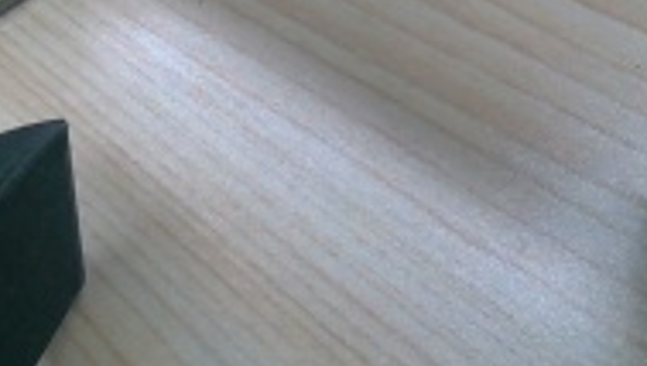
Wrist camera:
depth from camera for the surface at 316,306
(in inches) about 4.5 inches
How far into the scene is the surface at 296,261, counting from the camera, in inches? about 4.6 inches
Next: the surface at 549,319 or the surface at 179,15, which is closer to the camera? the surface at 549,319
How far away does the surface at 309,104 sit from the point where this was shot, in inches? about 5.0 inches
Is distance camera to the surface at 638,49 smaller than 10 inches? yes
What's the depth of the surface at 159,70 in this frame, in inches? about 5.1 inches
